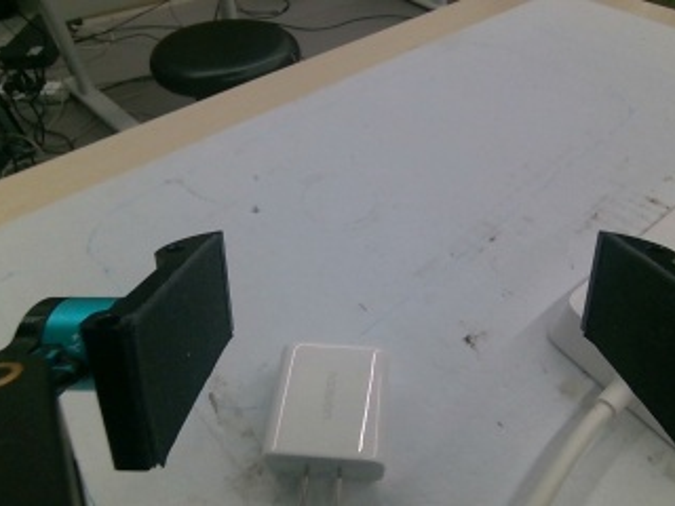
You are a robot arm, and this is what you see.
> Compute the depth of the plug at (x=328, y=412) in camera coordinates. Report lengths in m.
Roughly 0.179 m
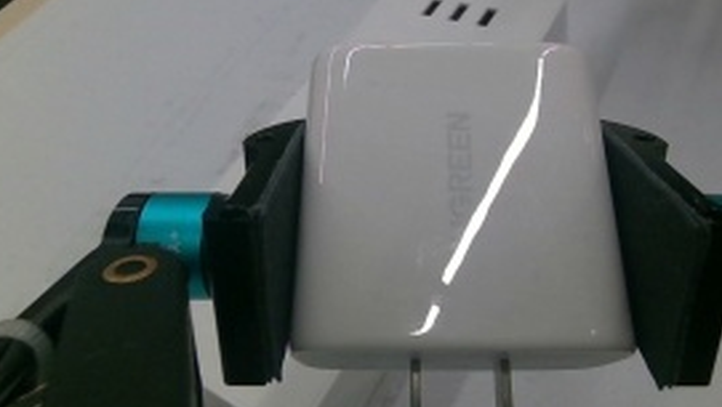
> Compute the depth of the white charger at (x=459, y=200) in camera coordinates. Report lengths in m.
Roughly 0.091 m
